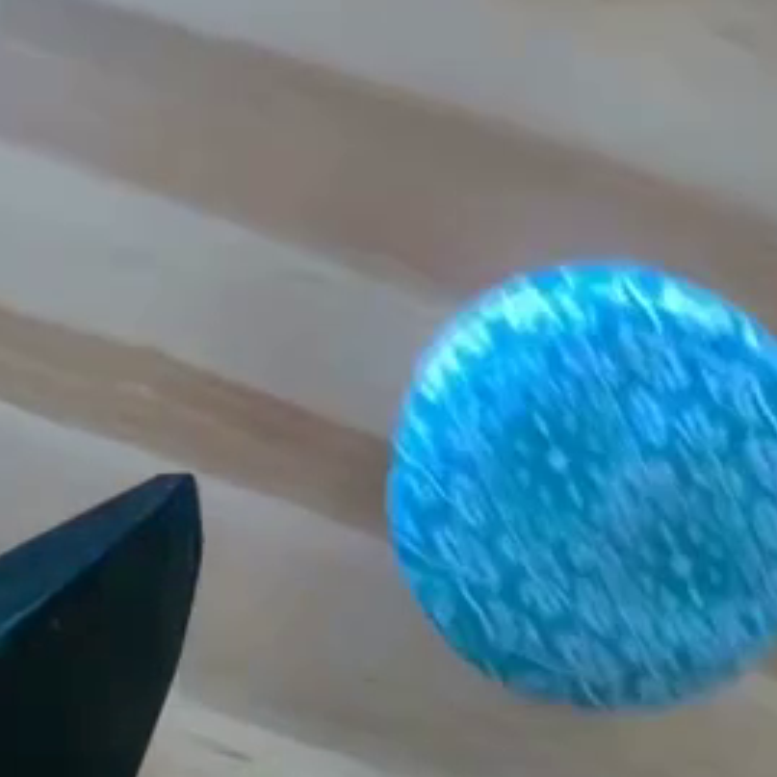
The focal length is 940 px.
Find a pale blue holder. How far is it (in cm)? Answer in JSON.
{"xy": [613, 483], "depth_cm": 12.4}
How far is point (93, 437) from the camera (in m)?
0.169
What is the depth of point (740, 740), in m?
0.179
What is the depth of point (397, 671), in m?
0.177
